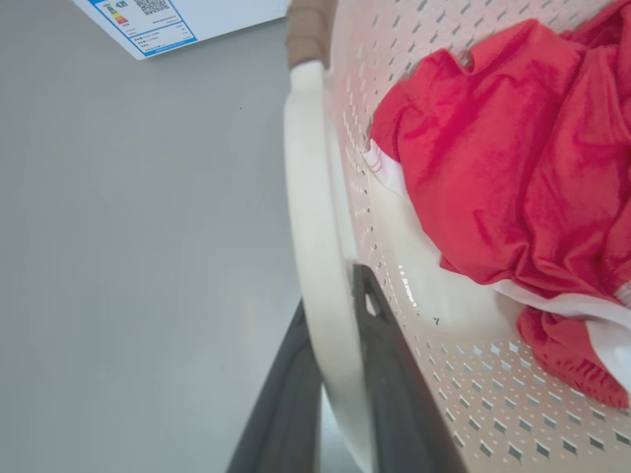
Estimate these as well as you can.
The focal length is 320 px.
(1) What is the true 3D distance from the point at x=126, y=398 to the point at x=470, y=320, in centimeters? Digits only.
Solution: 33.2
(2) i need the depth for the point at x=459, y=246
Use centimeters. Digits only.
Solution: 19.2
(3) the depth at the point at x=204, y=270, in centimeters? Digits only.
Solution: 32.7
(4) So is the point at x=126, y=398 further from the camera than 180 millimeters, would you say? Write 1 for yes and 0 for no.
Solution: 1
